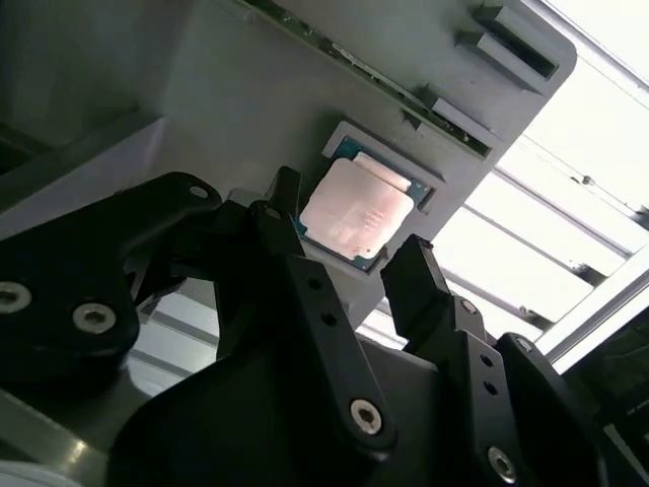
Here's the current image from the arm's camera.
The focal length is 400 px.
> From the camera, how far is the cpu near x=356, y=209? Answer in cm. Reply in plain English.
About 18.5 cm from the camera.
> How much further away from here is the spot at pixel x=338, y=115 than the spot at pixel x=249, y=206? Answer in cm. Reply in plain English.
Something like 6.2 cm.
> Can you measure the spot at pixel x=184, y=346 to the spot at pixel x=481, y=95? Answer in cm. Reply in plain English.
Straight line: 22.3 cm.
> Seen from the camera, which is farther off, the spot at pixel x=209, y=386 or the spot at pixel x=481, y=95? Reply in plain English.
It would be the spot at pixel x=481, y=95.
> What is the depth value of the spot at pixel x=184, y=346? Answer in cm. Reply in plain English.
Estimated at 25.9 cm.
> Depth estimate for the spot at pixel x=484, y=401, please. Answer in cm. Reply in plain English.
Approximately 7.8 cm.
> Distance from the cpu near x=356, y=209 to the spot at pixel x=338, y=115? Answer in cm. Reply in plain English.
Straight line: 4.3 cm.
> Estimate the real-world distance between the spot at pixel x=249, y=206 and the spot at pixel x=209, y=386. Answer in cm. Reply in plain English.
Around 6.3 cm.
